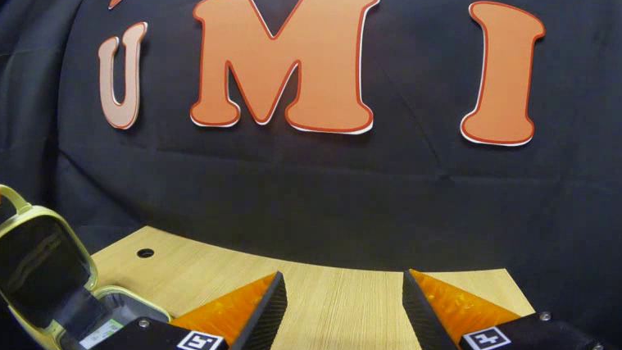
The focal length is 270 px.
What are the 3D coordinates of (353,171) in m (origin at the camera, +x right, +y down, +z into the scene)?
(0.079, -0.007, 0.484)

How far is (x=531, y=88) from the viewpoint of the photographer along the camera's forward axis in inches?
13.18

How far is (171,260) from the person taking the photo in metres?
0.620

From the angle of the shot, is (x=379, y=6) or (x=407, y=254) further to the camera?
(x=407, y=254)

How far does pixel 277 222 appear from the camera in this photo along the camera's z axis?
581 millimetres

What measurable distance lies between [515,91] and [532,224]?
35.4 cm

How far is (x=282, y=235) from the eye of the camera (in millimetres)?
596

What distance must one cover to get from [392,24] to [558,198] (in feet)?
1.840

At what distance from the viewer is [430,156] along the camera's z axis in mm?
440

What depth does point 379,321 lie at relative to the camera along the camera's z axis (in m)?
0.445

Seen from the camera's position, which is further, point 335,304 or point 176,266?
point 176,266

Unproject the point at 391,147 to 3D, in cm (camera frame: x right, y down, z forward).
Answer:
(14.2, -5.4, 44.9)

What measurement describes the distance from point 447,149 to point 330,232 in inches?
12.22

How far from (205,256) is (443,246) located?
0.610 meters

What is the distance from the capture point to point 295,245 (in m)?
0.603

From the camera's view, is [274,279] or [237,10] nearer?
[274,279]

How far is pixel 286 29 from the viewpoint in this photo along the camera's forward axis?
0.398 m
